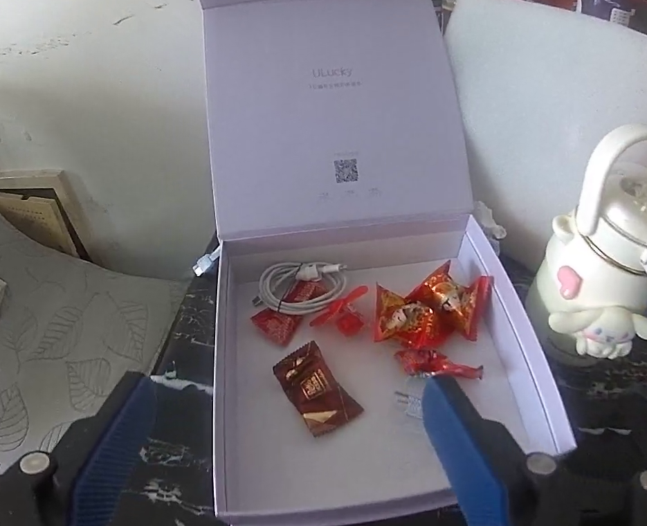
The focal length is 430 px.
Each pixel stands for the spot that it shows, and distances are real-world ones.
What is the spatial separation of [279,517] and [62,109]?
0.729 meters

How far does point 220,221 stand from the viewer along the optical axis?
1.138 ft

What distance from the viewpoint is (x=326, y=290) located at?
1.189 feet

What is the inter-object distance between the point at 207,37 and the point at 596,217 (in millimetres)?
351

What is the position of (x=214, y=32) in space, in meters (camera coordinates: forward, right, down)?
(0.342, -0.098, -0.214)

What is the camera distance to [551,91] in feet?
0.984

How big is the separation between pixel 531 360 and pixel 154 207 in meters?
0.695

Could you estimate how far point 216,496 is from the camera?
207mm

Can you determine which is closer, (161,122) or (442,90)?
(442,90)

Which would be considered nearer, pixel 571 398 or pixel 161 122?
pixel 571 398

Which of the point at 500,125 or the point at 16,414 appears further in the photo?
the point at 16,414

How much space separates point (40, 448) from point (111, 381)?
17.6cm

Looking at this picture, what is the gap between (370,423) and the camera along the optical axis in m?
0.294

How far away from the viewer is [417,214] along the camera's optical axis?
14.10 inches

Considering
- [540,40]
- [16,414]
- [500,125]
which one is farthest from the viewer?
[16,414]

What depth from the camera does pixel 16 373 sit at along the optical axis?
59.3cm

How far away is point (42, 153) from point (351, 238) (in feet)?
2.283

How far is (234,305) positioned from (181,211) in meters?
0.448

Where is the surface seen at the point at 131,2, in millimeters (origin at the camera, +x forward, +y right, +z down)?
(474, -264, -371)

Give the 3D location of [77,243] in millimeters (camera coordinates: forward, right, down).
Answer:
(850, -556, -44)

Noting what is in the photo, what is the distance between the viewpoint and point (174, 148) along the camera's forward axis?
2.140 feet

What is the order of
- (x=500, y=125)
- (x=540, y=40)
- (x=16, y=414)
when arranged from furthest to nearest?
(x=16, y=414) > (x=500, y=125) > (x=540, y=40)

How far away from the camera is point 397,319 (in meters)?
0.321
